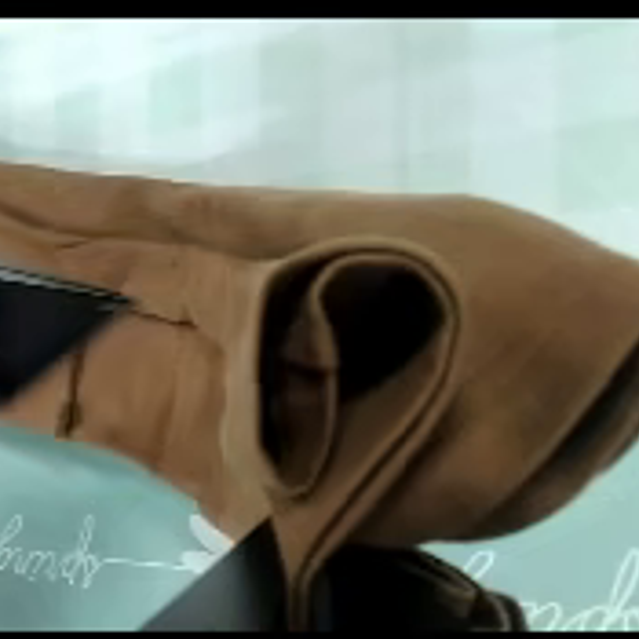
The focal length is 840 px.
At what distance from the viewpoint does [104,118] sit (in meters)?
0.527

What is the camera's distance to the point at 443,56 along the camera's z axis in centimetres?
41.7

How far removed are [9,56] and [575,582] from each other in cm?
48.2

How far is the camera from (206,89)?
0.487m

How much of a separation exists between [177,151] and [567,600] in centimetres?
32.2

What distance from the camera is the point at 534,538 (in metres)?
0.376

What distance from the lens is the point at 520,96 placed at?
397 mm

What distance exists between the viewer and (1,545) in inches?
21.30

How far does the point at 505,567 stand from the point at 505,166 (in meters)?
0.186

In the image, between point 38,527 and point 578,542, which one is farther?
point 38,527

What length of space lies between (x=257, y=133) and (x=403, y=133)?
0.290ft

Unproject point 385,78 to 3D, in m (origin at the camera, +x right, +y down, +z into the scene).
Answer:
(0.033, -0.121, 0.432)

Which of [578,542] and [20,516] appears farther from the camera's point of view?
[20,516]

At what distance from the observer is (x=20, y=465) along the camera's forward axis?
53.9cm

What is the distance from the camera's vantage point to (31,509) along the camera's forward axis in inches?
20.87

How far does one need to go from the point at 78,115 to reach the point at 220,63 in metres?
0.113

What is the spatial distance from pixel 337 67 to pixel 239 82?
0.062m

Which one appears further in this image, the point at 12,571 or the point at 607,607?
the point at 12,571

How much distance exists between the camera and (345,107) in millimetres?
442

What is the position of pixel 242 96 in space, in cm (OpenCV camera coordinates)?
(-4.3, -12.4, 47.4)

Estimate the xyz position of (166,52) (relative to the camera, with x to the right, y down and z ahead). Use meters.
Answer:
(-0.091, -0.157, 0.503)
